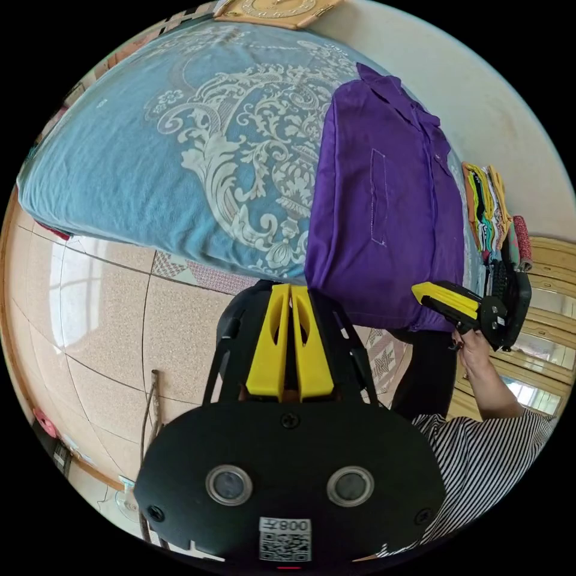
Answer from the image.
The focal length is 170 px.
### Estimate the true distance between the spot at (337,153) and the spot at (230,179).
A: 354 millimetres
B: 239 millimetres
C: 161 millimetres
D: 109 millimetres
C

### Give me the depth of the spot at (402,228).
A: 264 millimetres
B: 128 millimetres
A

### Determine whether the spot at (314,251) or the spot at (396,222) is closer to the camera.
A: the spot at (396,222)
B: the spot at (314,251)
B

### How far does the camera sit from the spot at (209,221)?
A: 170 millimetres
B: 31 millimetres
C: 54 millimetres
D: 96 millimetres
A

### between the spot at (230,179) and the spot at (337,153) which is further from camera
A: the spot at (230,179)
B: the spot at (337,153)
B

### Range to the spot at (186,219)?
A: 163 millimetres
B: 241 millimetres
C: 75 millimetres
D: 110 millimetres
A

